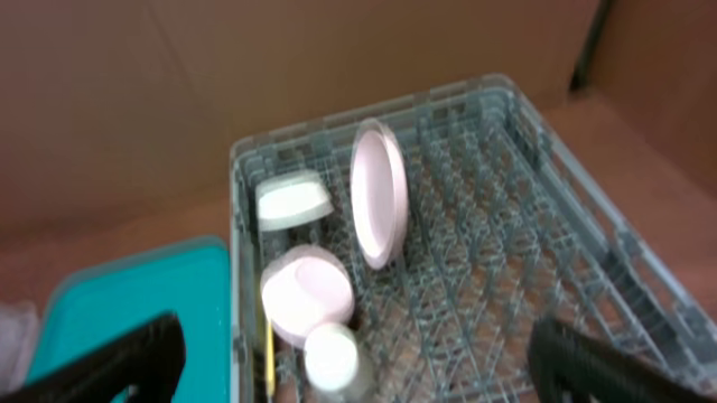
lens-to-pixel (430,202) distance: 59.9 cm
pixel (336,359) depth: 36.7 cm
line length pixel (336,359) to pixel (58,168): 57.6 cm
